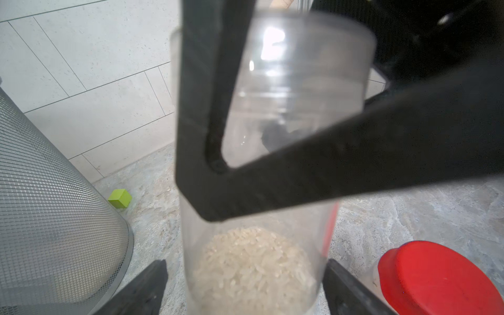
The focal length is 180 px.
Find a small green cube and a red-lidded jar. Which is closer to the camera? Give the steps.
Small green cube: at (120, 198), depth ≈ 39.4 cm
Red-lidded jar: at (436, 278), depth ≈ 14.5 cm
Comparison: 14.5 < 39.4
Closer: red-lidded jar
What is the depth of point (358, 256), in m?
0.27
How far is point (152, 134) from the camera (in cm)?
54.4
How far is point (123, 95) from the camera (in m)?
0.46
